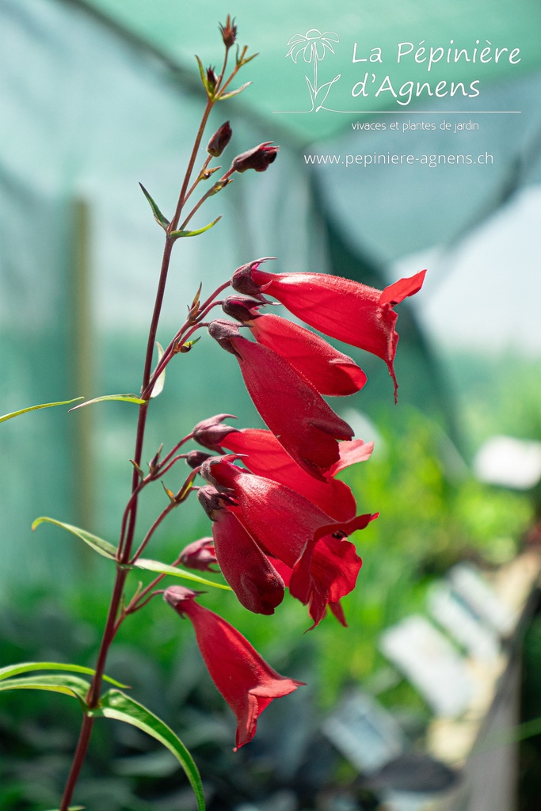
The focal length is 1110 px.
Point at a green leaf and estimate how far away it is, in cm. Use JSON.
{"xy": [175, 573], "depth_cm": 25.8}
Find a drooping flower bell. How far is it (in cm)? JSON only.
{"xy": [337, 305], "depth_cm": 25.8}
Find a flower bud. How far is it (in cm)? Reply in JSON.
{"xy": [256, 158], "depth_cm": 24.7}
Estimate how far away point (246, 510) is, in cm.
24.8
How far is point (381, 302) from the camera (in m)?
0.255
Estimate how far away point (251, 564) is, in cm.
24.2
